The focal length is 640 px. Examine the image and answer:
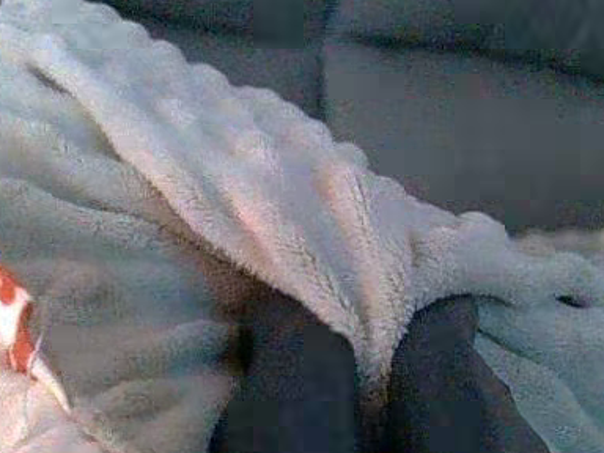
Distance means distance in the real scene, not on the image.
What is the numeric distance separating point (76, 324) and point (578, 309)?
8.7 cm

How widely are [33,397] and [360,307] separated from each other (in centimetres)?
4.1

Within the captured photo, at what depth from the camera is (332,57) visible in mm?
660

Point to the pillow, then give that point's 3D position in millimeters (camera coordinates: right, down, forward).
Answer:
(99, 213), at (-32, -2, 103)

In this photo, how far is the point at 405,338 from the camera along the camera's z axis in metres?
0.08

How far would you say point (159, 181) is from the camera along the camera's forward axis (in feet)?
0.34

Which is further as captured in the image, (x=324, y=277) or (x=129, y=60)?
(x=129, y=60)

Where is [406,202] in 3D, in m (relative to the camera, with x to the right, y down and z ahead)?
(0.018, -0.004, 0.112)

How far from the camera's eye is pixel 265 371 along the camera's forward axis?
72 mm

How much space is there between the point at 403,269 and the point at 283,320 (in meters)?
0.02

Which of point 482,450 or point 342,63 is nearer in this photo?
point 482,450

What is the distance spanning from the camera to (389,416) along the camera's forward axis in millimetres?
70

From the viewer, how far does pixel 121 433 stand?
0.216 ft

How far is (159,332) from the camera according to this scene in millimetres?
86

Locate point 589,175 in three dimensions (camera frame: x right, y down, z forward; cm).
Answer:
(36.4, -6.4, 80.8)

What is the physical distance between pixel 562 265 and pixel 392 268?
0.04 meters

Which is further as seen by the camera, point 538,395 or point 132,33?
point 132,33

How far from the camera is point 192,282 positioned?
3.80 inches
